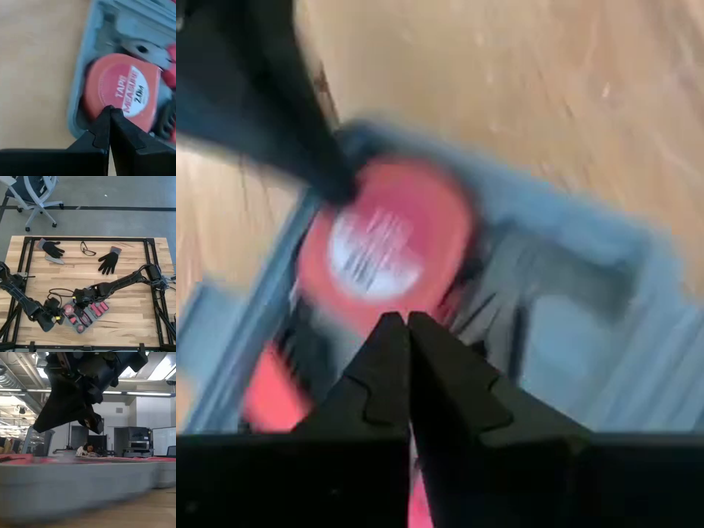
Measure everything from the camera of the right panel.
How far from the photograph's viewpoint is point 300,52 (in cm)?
14.6

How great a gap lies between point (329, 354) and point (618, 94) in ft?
0.43

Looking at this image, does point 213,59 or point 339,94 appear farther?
point 339,94

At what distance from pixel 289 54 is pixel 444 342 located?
0.10 meters

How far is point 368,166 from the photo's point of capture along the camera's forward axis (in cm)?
17.1

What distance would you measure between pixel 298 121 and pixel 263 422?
0.11 meters

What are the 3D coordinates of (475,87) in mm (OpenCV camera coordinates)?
(12, -63, 174)

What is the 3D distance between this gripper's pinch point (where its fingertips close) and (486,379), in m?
0.04

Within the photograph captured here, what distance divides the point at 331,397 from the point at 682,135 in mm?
133

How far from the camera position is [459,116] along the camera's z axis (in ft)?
0.57

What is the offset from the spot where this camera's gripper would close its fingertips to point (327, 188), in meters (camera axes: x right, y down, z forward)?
(-0.032, -0.045, 0.054)

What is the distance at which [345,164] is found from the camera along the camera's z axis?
0.17 m

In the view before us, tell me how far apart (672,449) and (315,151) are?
5.59 inches

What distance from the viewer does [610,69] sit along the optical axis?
16.1cm

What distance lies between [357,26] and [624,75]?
10.7 cm

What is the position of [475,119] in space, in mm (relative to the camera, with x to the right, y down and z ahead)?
(12, -51, 172)

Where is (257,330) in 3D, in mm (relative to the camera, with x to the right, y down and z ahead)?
(-73, 27, 181)

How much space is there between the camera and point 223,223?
0.661 feet

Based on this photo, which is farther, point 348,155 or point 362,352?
point 348,155

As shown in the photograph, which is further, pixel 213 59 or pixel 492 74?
pixel 492 74

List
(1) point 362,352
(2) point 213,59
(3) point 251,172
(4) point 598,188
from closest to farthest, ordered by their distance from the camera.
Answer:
(1) point 362,352, (2) point 213,59, (4) point 598,188, (3) point 251,172

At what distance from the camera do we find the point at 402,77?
0.18 metres

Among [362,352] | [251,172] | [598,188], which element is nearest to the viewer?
[362,352]

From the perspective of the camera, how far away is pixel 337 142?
164mm

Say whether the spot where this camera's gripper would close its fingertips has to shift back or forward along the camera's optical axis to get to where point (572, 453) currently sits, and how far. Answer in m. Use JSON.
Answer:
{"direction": "back", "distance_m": 0.066}

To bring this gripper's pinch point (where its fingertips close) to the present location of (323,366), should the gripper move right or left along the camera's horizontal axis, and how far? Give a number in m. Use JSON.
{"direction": "left", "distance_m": 0.037}

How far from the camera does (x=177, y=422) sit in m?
0.19
